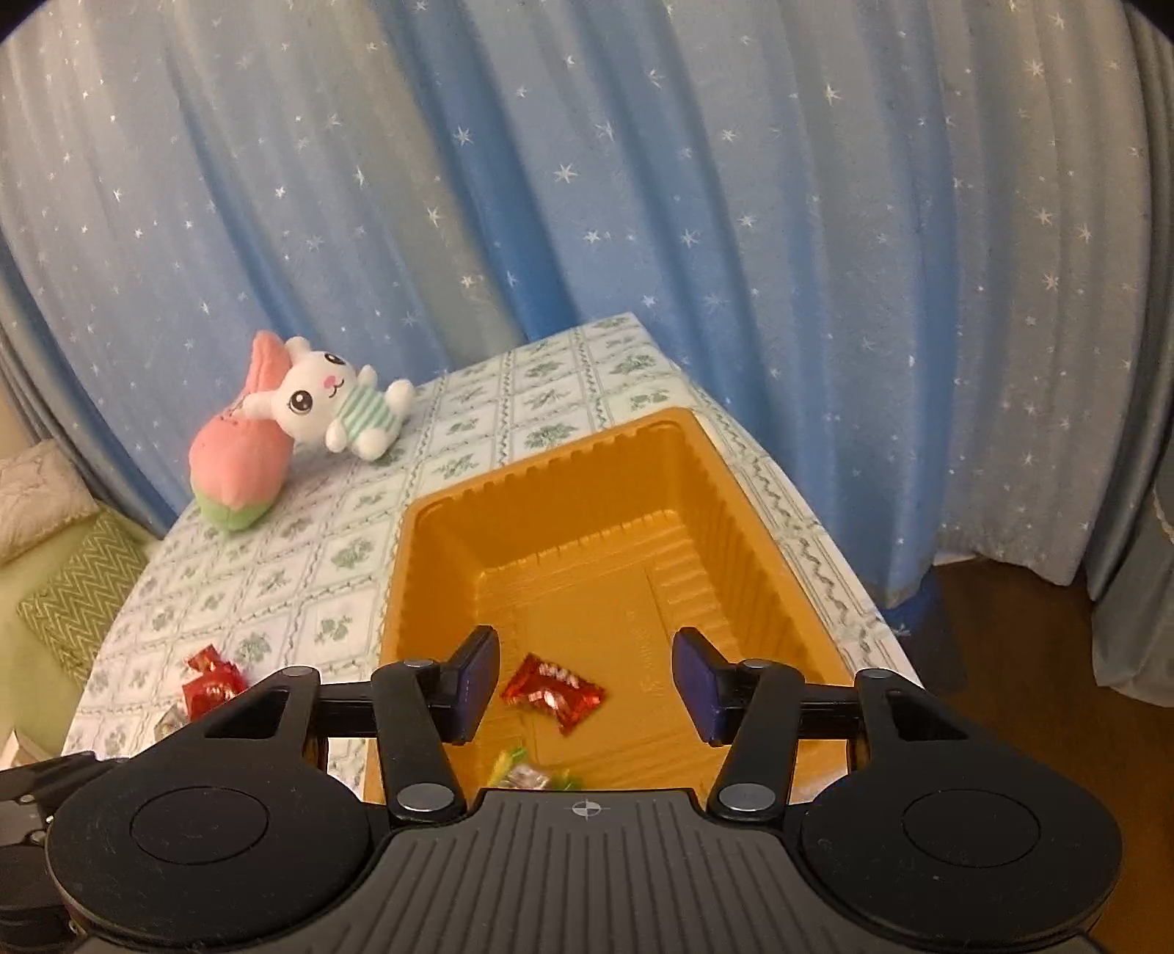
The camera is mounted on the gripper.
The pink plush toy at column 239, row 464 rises 16.7 cm from the table.
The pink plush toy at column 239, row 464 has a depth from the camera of 52.6 cm.
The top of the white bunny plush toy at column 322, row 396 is 12.8 cm above the table.
